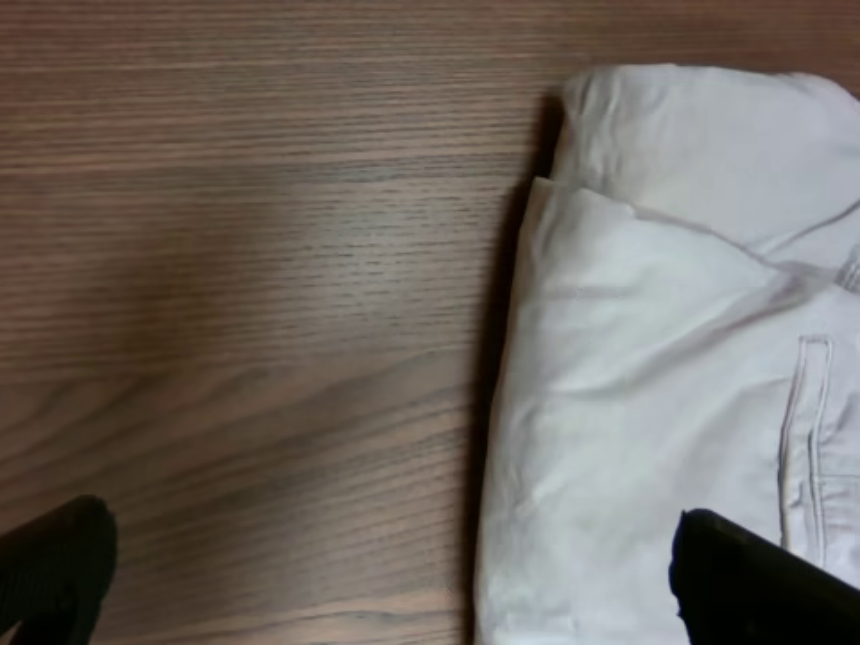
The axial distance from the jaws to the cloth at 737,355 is 16.0 cm.
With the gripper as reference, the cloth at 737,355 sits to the right.
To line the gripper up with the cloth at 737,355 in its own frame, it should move 15.5 cm right and 5.6 cm down.
